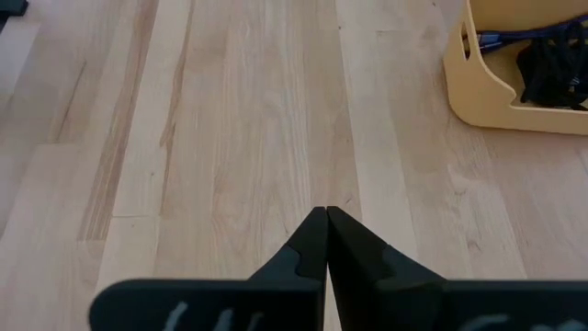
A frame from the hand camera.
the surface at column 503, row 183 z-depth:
29 cm
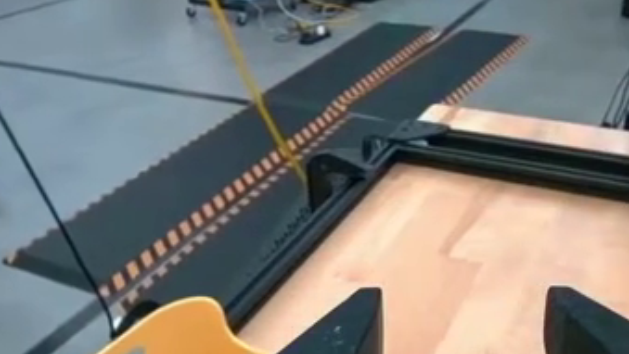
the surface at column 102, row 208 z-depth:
249 cm
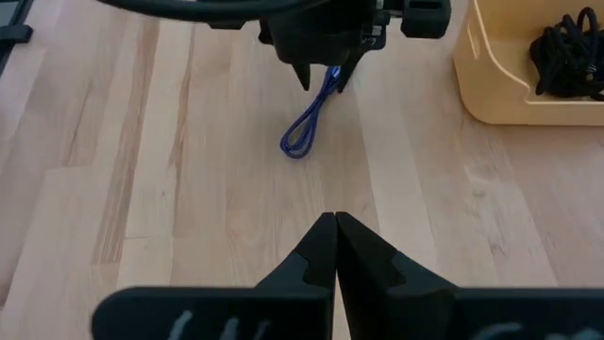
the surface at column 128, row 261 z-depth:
27 cm
